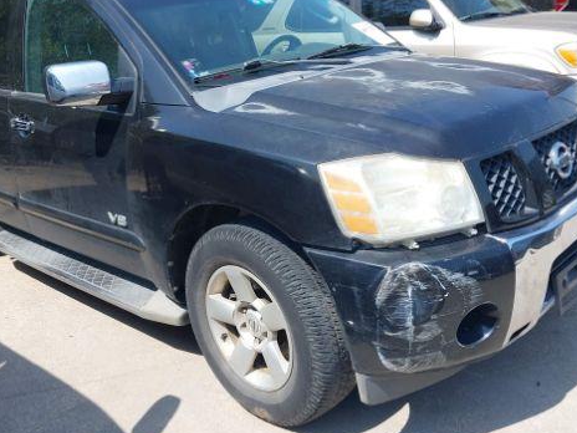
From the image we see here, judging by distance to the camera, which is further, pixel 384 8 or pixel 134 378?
pixel 384 8

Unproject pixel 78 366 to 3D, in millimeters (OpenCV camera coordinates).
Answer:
(-1089, 779, 3680)

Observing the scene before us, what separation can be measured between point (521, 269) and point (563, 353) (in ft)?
3.40

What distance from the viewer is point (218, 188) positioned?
2833 mm

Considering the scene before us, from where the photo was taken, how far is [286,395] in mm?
2872

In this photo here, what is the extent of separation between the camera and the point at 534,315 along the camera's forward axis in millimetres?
2713

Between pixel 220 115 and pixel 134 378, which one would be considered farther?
pixel 134 378

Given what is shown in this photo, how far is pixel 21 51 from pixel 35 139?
56 cm

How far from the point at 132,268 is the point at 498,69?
2.02 metres

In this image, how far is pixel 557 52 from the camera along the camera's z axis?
615 centimetres

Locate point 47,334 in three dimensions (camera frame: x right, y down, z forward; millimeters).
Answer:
(-1384, 676, 4057)

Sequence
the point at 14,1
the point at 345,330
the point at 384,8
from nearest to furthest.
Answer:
the point at 345,330 → the point at 14,1 → the point at 384,8

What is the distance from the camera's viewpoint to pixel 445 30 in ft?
22.7

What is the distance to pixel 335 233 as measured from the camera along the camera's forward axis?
251 centimetres

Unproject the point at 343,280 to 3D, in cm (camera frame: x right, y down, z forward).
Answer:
(19, 22, 249)

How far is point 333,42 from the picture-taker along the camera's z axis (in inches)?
152

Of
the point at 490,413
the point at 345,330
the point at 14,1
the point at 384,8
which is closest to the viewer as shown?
the point at 345,330

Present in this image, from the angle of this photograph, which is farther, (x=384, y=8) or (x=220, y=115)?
(x=384, y=8)

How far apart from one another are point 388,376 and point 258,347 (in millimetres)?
625

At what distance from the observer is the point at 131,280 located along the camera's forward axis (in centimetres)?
371

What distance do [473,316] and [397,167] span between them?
614 mm

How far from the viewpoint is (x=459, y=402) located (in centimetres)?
312

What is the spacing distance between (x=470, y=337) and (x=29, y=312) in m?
2.87
